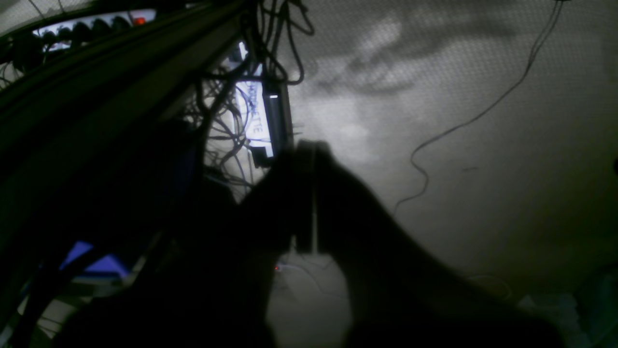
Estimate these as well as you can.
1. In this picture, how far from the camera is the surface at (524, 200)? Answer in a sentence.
It's roughly 82.2 cm from the lens.
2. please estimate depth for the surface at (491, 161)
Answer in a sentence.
The depth is 74.5 cm.
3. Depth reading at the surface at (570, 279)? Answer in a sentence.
I'd estimate 104.3 cm.
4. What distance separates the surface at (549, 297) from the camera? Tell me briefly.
105.7 cm, roughly.
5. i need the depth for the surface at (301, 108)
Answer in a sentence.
The camera is 67.5 cm from the surface at (301, 108).
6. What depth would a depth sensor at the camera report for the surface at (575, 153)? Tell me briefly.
Somewhere near 72.3 cm.
